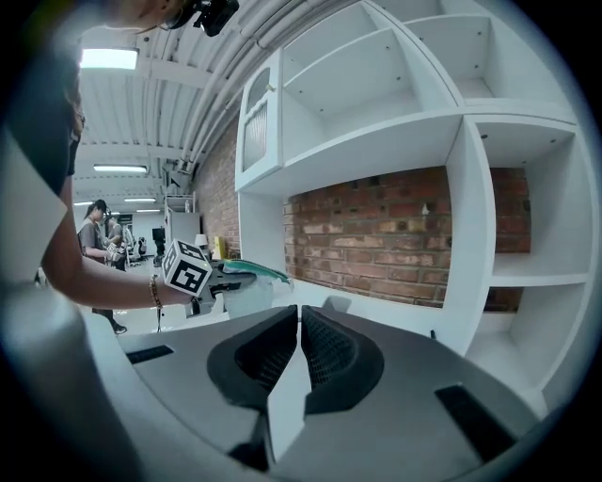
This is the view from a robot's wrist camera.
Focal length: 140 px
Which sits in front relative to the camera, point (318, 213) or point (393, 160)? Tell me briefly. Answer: Closer: point (393, 160)
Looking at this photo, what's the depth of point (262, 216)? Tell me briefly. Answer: Roughly 64.7 centimeters.
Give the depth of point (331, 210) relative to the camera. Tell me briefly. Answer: Close to 62.3 centimeters.
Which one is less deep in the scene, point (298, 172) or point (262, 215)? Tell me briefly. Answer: Point (298, 172), I think.
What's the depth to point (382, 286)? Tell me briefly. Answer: Roughly 49.7 centimeters.
